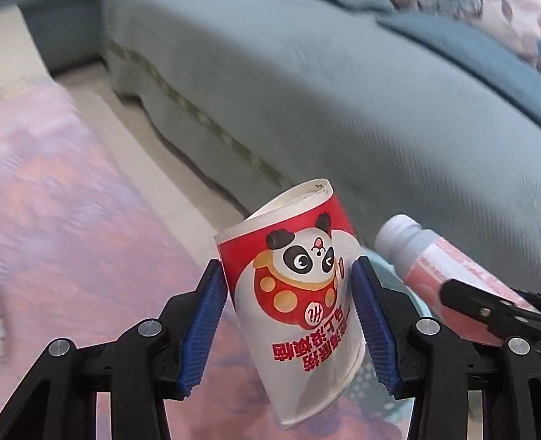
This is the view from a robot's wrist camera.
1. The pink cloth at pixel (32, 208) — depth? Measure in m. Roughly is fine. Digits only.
0.22
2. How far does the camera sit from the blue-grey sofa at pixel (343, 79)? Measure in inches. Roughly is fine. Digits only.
18
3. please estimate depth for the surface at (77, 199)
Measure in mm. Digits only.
235
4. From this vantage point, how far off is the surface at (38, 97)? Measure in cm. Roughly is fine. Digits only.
30
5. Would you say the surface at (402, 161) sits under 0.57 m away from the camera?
Yep
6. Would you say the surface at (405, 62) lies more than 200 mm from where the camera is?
Yep
